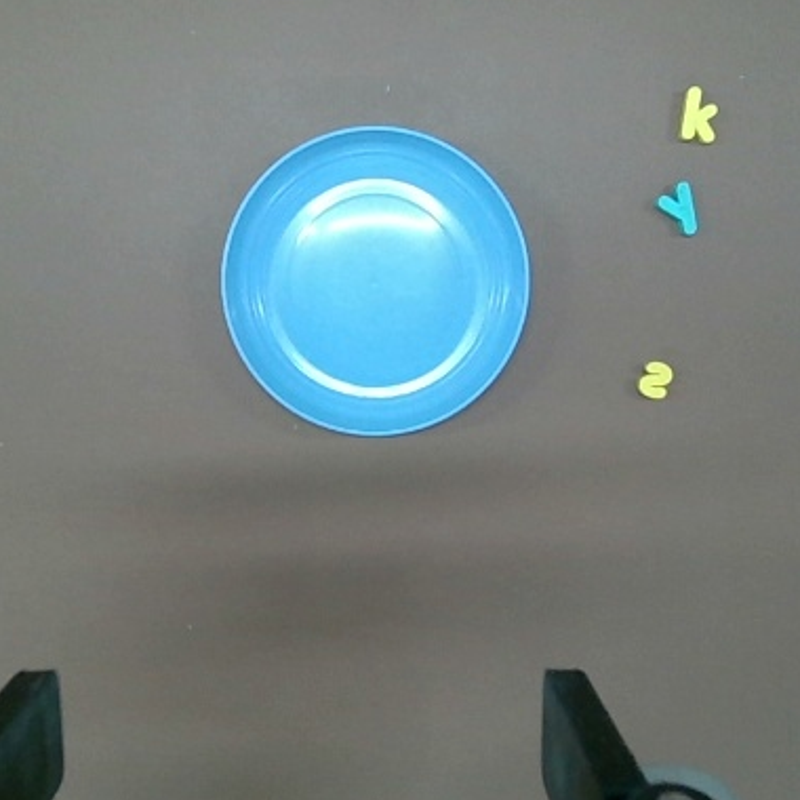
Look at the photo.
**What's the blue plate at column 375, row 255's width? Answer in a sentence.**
I'd put it at 19.6 centimeters.

